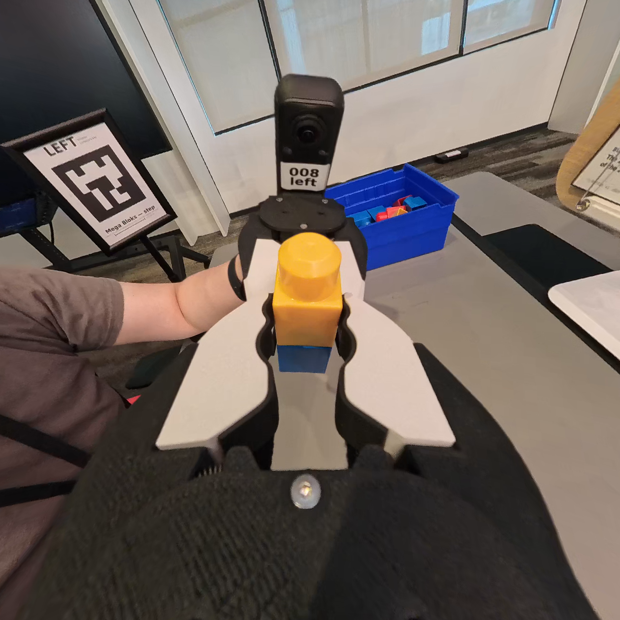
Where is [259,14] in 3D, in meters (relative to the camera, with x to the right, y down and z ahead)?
(-0.382, -2.230, 1.964)

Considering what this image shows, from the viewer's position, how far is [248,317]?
10.7 centimetres

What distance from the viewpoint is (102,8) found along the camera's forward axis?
1.61 meters

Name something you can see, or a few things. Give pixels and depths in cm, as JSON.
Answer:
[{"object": "blue block", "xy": [303, 358], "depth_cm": 15.6}, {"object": "yellow block", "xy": [307, 302], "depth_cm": 11.2}]

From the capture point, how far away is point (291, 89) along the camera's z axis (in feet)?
0.52

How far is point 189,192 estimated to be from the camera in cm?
246.1

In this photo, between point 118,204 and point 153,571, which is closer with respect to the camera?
point 153,571

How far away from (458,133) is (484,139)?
0.991 ft

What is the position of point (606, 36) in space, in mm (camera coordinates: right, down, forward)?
(2250, -2076, 1975)

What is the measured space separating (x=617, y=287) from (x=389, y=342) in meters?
0.46

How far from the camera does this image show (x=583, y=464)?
0.24 metres

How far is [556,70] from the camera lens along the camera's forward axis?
7.581 ft

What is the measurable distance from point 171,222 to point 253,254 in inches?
122.59

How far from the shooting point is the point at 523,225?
49.0cm

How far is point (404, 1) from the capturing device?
2.01 meters

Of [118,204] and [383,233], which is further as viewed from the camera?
[118,204]

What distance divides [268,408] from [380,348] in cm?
4.4

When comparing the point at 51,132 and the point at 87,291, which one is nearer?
the point at 87,291
